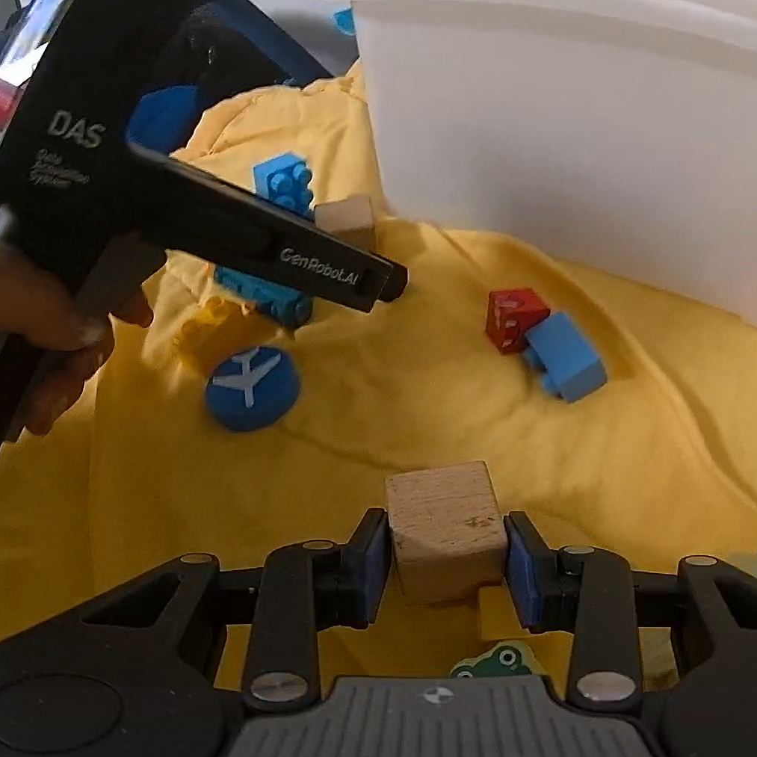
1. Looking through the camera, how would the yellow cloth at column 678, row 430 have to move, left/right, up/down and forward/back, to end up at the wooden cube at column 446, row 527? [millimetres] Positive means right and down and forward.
-85, 18, -63
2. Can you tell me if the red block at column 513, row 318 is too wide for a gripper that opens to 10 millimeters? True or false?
True.
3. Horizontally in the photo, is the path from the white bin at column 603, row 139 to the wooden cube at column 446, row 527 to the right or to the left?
left
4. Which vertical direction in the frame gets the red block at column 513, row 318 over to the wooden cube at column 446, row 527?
down
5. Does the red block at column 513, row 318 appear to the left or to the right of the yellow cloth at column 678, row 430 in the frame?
left
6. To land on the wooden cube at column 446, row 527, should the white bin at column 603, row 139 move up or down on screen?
down
